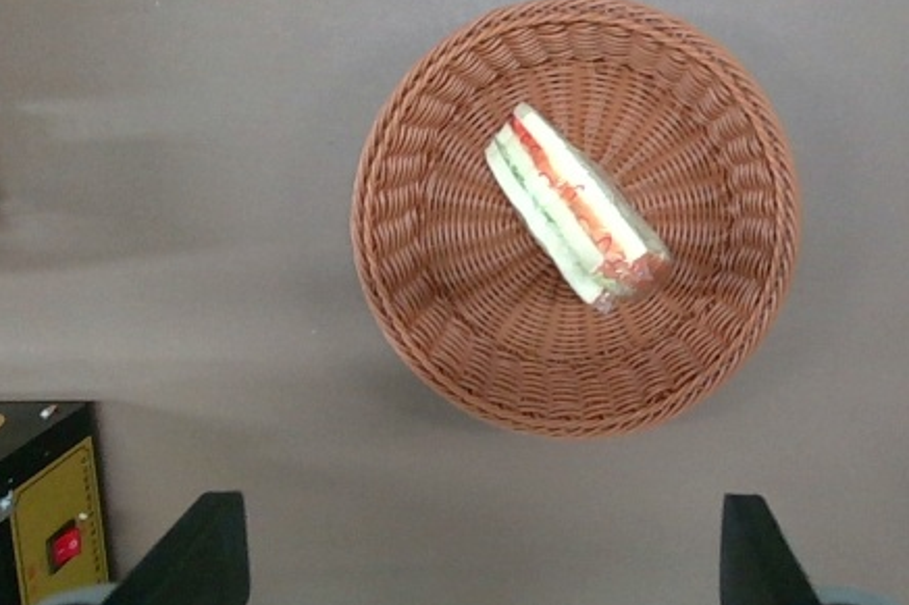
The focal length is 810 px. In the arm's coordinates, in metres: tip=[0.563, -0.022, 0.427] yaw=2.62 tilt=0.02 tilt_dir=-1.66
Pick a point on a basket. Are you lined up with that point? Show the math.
Basket: pixel (473, 304)
Going straight down, the gripper lands at: (535, 234)
Gap right in the image ≈ -0.046 m
Gap up in the image ≈ -0.049 m
Image right, in the arm's axes = (cos(yaw), sin(yaw)) = (cos(2.62), sin(2.62)) = (-0.867, 0.498)
Image up, in the arm's axes = (-sin(yaw), cos(yaw)) = (-0.498, -0.867)
Move = gap right · image right + gap up · image up = -0.046 · (-0.867, 0.498) + (-0.049) · (-0.498, -0.867) = (0.064, 0.020) m
Goal = tip + move = (0.563, -0.022) + (0.064, 0.020) = (0.627, -0.002) m
Length of the move = √(0.064² + 0.020²) = 0.067 m
Lined up (within 0.02 m)? 0.067 ≥ 0.02, so no
